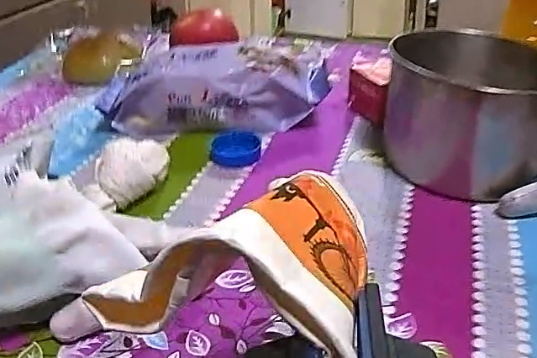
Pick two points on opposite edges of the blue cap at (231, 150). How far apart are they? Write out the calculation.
Physical size ~ 4.2 cm
Endpoints: (208, 150), (261, 150)
Size in pixels = 261 - 208 = 53 px
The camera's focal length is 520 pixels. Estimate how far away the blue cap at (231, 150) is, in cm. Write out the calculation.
Distance from the camera = focal length * physical size / size in pixels = 520 * 4.2 / 53 = 41.2 cm
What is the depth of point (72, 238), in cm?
23.6
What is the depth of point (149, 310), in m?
0.111
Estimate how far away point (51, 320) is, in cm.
22.7
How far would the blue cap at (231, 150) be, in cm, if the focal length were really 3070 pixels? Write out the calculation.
Distance from the camera = focal length * physical size / size in pixels = 3070 * 4.2 / 53 = 243.3 cm
